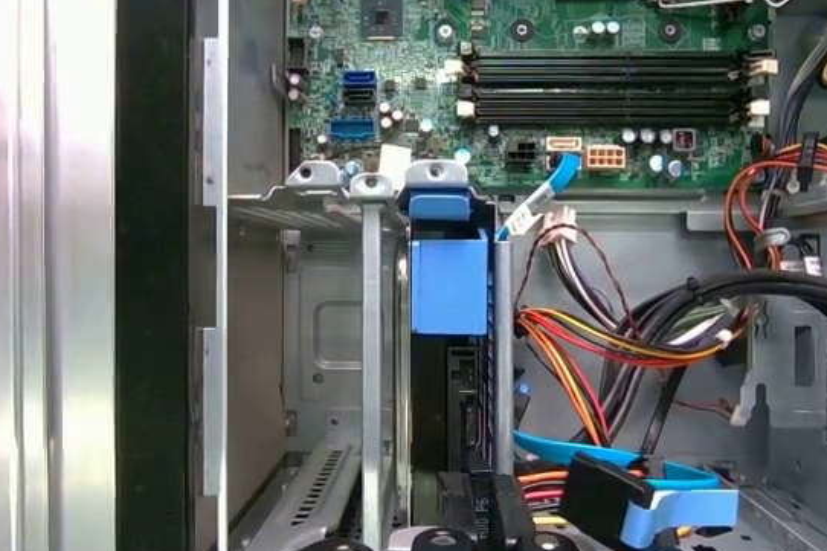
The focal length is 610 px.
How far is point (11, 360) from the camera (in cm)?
33.4
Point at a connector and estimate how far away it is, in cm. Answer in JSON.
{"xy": [603, 157], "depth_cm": 29.9}
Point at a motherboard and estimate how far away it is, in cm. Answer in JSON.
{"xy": [485, 28], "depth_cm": 30.9}
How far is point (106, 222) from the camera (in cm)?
33.3
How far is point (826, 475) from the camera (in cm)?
26.4
